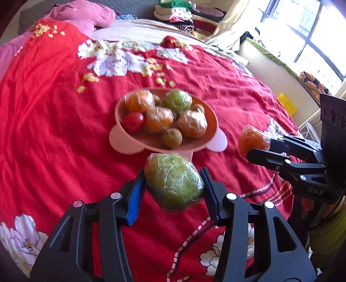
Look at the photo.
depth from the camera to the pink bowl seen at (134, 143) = 14.7 centimetres.
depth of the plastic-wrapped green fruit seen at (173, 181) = 8.9 centimetres.
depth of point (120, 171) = 14.1 centimetres.
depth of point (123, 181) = 13.6 centimetres.
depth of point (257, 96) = 33.9 centimetres.
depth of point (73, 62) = 23.8 centimetres.
